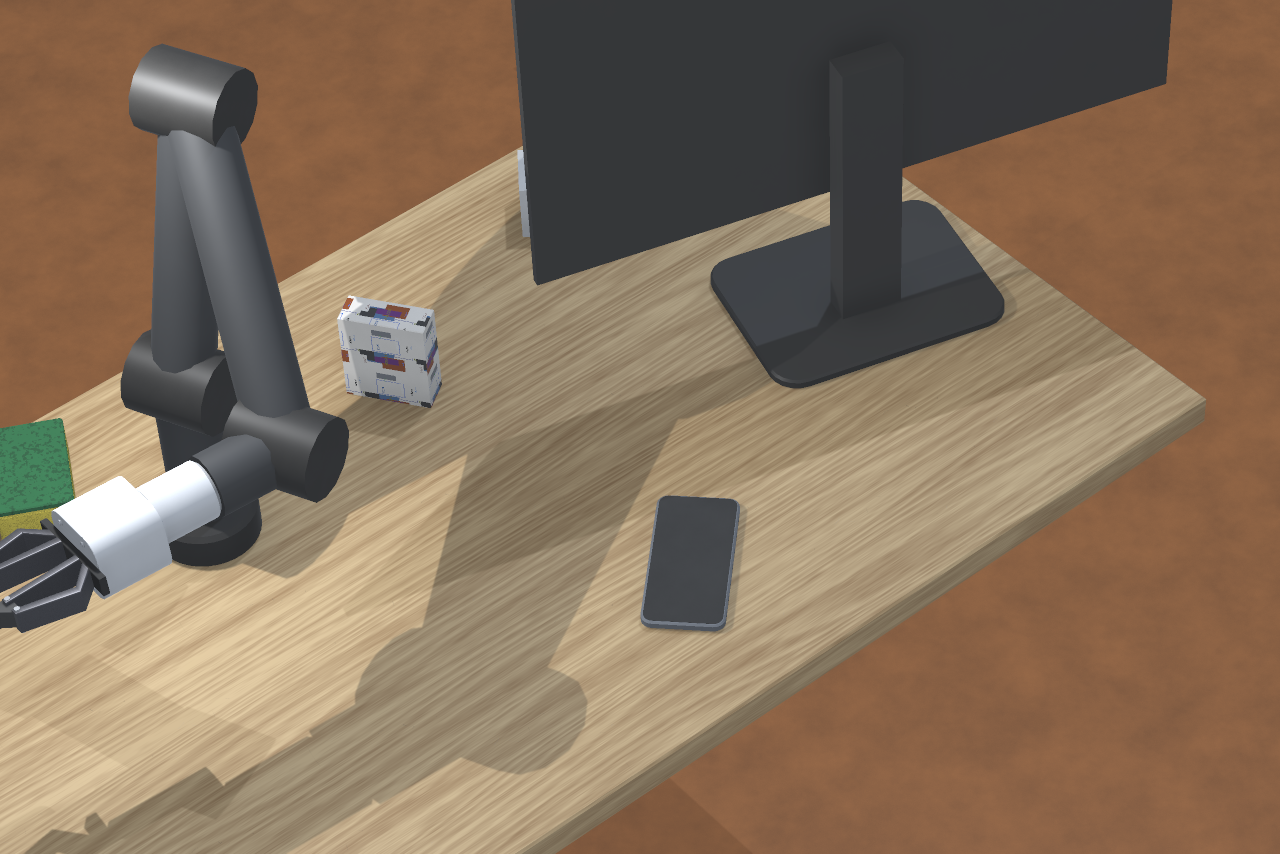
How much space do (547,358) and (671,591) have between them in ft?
0.984

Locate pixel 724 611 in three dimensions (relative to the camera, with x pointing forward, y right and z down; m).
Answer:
(3.065, 0.067, 0.147)

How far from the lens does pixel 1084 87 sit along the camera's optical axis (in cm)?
326.4

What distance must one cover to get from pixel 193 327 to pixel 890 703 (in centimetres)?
130.7

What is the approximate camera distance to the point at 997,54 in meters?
3.195

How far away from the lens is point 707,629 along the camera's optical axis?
3.058 m

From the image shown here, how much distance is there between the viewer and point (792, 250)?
11.015ft

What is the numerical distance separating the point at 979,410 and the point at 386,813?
636 millimetres

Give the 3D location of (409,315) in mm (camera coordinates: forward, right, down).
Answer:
(3203, -192, -93)

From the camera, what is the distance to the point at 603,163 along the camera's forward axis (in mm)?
3094

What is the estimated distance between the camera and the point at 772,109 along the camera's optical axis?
3131 millimetres

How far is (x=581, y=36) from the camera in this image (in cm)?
299.4

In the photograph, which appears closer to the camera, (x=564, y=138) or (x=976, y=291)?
(x=564, y=138)

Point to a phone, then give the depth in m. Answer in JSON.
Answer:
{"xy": [690, 563], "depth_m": 3.103}

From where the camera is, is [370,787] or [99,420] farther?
[99,420]

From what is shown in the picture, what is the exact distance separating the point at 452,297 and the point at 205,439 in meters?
0.365

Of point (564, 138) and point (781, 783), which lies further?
point (781, 783)

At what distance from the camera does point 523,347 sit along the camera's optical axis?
329.9 centimetres
